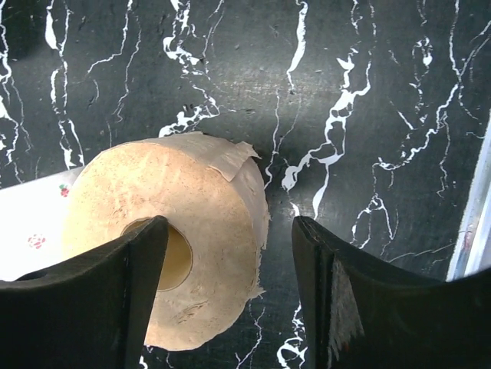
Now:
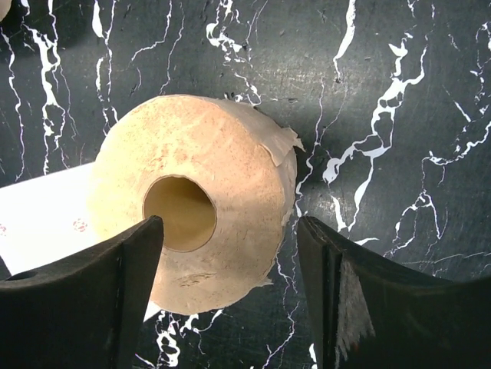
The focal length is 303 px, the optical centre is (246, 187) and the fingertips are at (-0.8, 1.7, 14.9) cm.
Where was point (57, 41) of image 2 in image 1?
[8, 52]
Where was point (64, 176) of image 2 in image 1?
[18, 191]
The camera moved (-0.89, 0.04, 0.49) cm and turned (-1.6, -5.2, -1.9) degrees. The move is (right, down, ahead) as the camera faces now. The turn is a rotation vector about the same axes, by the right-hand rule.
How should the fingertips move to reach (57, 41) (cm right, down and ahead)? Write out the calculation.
Match in image 1: (8, 52)
Lens distortion: small
Without the rotation = (8, 52) rotated by (1.6, 5.2, 1.9) degrees = (51, 44)
Parallax in x = 51 - 57 = -6 px, too small to triangulate
Depth ≈ 25.5 cm
Right of the camera ≈ -16.1 cm
Down from the camera ≈ -12.5 cm
Offset = (right, down, depth) - fingertips = (-16.1, -12.5, 25.5) - (-0.8, 1.7, 14.9) = (-15.3, -14.2, 10.6) cm
Would the fingertips close on that exact spot? no
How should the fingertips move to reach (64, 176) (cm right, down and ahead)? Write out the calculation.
Match in image 1: (18, 191)
Lens distortion: small
Without the rotation = (18, 191) rotated by (1.6, 5.2, 1.9) degrees = (58, 176)
Parallax in x = 58 - 64 = -6 px, too small to triangulate
Depth ≈ 18.0 cm
Right of the camera = (x - centre x) · depth / focal length = (64 - 246) · 18.0 / 303 = -10.8 cm
Down from the camera = (y - centre y) · depth / focal length = (176 - 187) · 18.0 / 303 = -0.7 cm
Offset = (right, down, depth) - fingertips = (-10.8, -0.7, 18.0) - (-0.8, 1.7, 14.9) = (-10.0, -2.4, 3.1) cm
Would the fingertips close on that exact spot? no
